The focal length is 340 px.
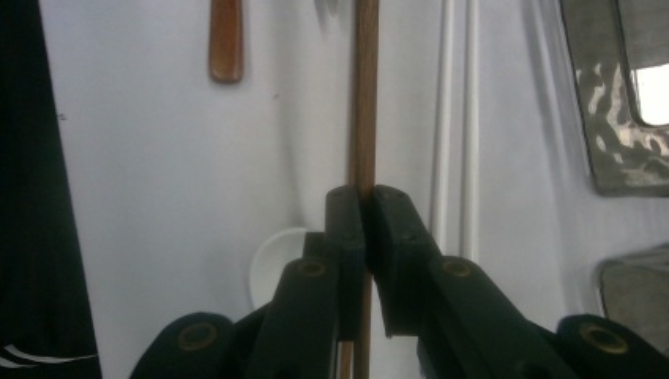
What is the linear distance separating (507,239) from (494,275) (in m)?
0.021

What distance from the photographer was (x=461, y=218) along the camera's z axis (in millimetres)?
183

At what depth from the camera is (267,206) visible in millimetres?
168

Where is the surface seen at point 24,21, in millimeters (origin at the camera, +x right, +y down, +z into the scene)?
(-141, -76, 155)

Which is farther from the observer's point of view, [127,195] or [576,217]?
[576,217]

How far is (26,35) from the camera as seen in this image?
0.509 ft

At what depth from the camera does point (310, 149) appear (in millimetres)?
172

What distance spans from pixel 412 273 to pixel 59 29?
0.188 meters

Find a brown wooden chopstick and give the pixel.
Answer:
[365,95]

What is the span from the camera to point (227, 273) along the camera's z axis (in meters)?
0.165

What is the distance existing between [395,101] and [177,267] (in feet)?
0.444

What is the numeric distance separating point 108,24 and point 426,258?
0.583 feet

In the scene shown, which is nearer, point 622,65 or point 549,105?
point 622,65

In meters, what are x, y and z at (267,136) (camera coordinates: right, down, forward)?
(-0.033, -0.026, 0.168)

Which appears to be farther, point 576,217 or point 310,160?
point 576,217

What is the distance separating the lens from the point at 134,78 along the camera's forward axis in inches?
6.29

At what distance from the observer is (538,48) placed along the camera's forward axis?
0.625 ft

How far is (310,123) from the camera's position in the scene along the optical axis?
0.172m
